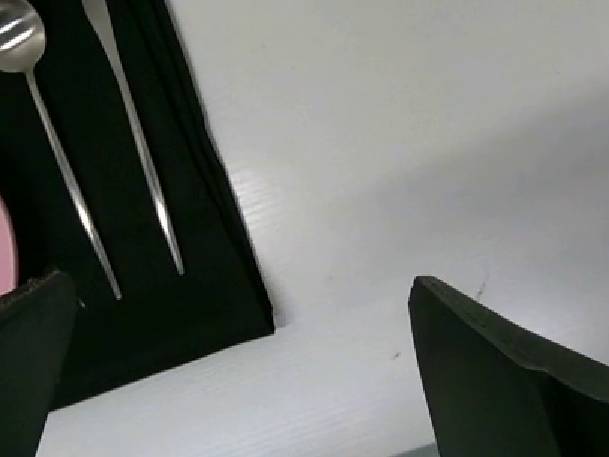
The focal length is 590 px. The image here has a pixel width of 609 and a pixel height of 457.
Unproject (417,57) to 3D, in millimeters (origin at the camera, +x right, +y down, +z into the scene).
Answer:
(67, -103, 356)

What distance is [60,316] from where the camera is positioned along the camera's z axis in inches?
5.49

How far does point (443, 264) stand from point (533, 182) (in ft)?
0.234

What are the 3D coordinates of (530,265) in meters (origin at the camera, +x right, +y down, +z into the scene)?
(0.133, 0.022, 0.360)

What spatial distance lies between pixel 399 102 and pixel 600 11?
12.4cm

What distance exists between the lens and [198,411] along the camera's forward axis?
0.387 metres

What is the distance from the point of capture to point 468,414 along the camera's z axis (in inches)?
4.38

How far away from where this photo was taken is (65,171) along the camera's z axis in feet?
1.227

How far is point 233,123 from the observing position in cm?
37.0

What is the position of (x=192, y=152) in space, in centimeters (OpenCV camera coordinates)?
(-7.1, -4.9, 36.9)

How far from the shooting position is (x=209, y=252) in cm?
37.0

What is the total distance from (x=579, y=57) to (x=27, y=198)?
0.355 m

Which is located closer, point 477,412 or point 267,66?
point 477,412

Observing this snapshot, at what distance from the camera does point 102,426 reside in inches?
15.54

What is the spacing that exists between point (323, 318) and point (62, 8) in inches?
10.34

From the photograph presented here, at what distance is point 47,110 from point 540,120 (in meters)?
0.308

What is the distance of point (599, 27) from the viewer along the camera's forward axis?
0.346 m

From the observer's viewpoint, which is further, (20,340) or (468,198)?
(468,198)

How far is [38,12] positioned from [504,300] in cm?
34.8

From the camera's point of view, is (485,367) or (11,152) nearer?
(485,367)

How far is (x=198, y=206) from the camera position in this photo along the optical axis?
370 millimetres
